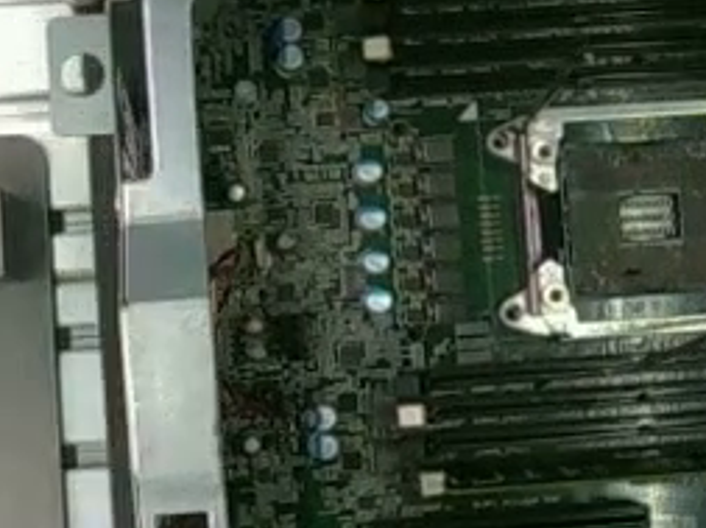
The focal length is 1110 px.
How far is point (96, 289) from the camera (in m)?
0.366
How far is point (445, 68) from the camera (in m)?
0.361
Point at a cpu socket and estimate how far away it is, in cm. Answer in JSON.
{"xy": [637, 191], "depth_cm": 35.9}
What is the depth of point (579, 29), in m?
0.363
